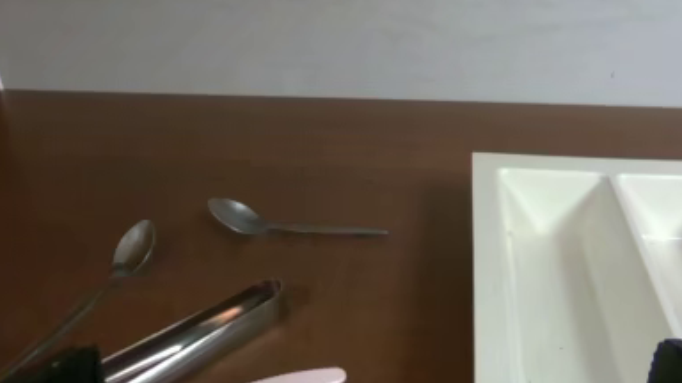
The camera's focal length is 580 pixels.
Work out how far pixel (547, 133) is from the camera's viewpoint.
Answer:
535 millimetres.
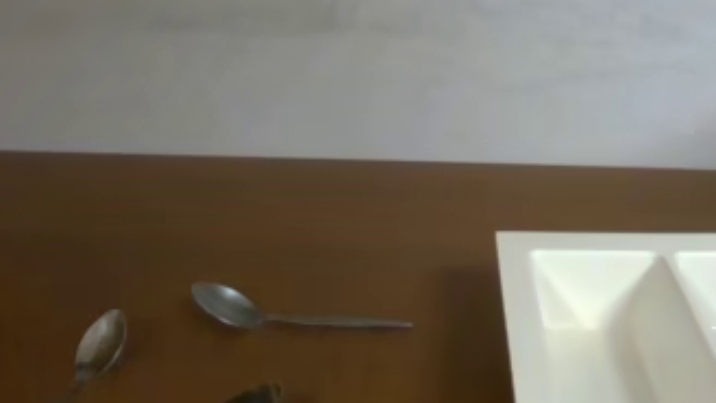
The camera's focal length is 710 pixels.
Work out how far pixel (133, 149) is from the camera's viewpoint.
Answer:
683 millimetres.
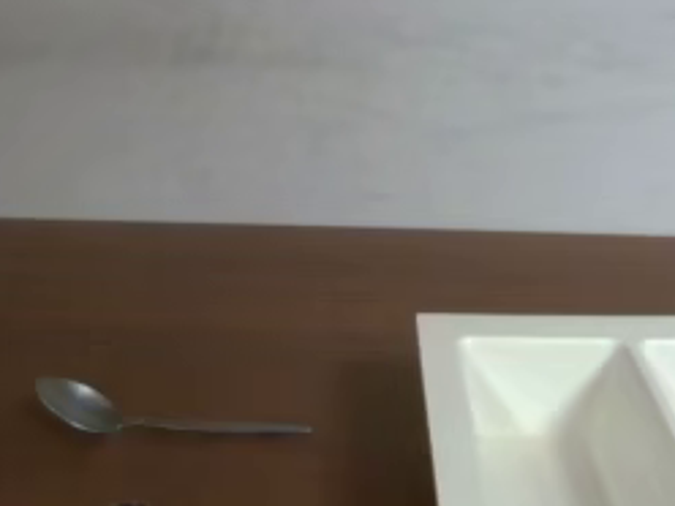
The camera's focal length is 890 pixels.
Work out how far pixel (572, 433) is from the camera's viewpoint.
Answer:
407 millimetres.
